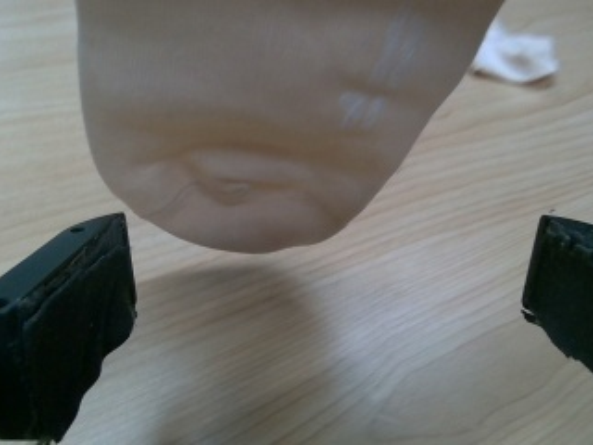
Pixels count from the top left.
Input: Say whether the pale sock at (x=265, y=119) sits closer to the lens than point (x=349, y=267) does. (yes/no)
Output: yes
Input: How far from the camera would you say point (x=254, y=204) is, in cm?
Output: 9.7
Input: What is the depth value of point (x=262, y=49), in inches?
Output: 2.7
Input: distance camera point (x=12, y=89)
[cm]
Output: 22.4
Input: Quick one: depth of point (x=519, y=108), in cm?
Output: 25.9
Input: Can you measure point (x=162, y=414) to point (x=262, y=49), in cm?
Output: 10.3
